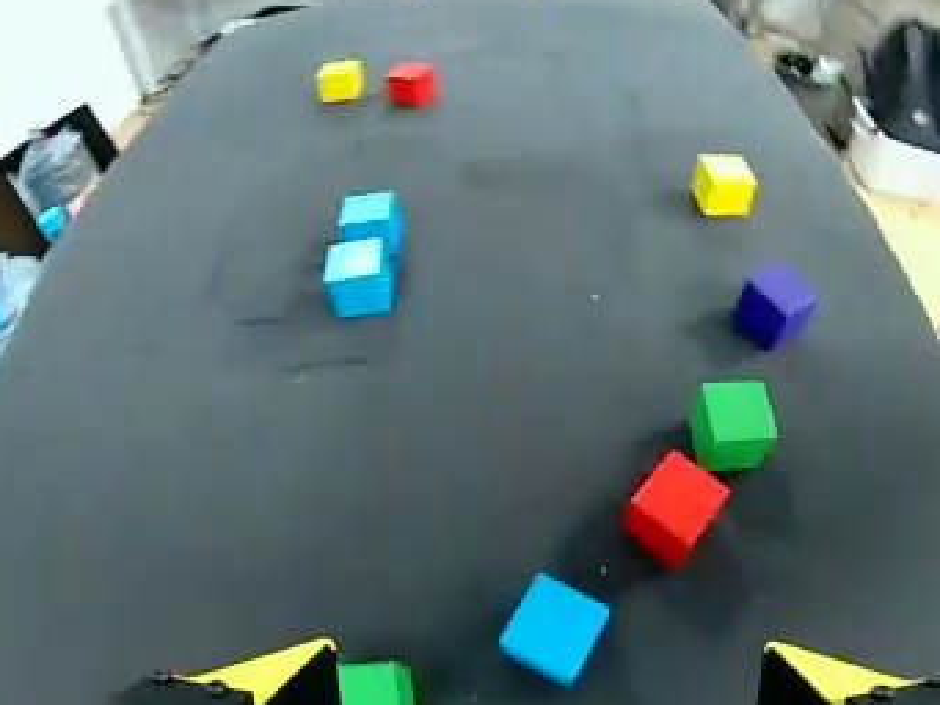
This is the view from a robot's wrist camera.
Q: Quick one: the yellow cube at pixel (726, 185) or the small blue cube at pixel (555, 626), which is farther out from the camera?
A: That's the yellow cube.
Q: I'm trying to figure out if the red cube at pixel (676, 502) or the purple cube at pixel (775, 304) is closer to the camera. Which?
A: That's the red cube.
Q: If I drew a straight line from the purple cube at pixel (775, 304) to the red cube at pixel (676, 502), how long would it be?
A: I'd say 12.5 cm.
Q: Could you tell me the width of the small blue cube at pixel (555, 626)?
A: 2.9 cm
